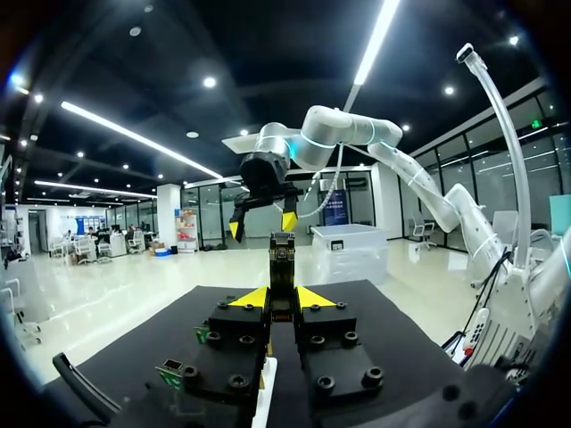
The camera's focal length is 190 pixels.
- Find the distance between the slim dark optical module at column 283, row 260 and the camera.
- The slim dark optical module at column 283, row 260 appears at a camera distance of 10.7 cm.
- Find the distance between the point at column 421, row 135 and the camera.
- The point at column 421, row 135 appears at a camera distance of 310.5 cm.
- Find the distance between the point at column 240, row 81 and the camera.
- The point at column 240, row 81 appears at a camera distance of 184.4 cm.
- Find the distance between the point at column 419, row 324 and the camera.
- The point at column 419, row 324 appears at a camera distance of 117.7 cm.
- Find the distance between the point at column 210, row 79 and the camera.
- The point at column 210, row 79 appears at a camera distance of 168.7 cm.
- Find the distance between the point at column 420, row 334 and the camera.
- The point at column 420, row 334 appears at a camera distance of 26.1 cm.
